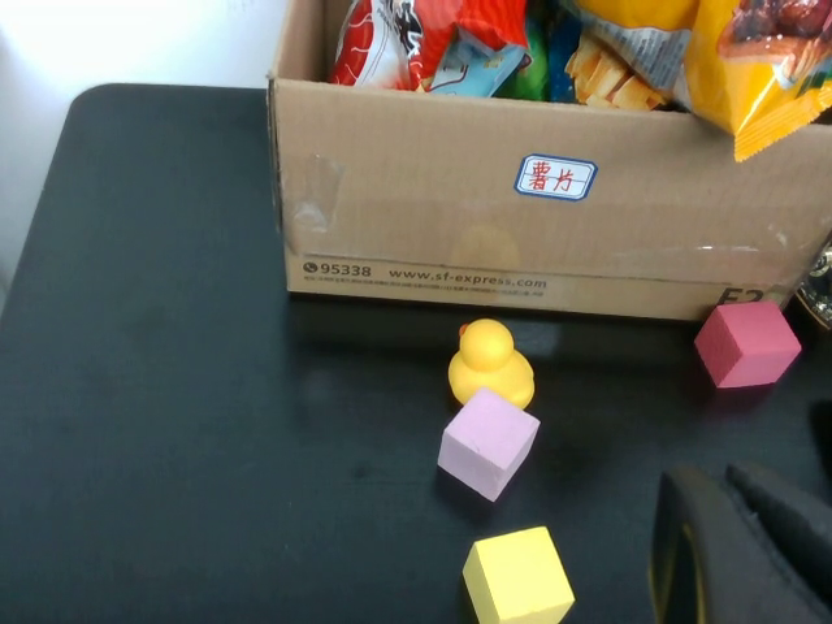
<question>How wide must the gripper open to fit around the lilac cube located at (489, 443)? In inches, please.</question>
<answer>Roughly 1.7 in.</answer>
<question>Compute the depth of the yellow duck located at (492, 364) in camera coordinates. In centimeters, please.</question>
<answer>It's roughly 43.7 cm from the lens.</answer>
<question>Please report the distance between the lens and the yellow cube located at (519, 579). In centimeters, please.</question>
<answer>35.2 cm.</answer>
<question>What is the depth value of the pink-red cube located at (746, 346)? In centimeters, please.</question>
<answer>The pink-red cube located at (746, 346) sits about 45.2 cm away.</answer>
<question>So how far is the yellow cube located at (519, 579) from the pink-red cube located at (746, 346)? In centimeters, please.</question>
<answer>roughly 20.2 cm</answer>
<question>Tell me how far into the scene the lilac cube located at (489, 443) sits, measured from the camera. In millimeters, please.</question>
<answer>Estimated at 398 mm.</answer>
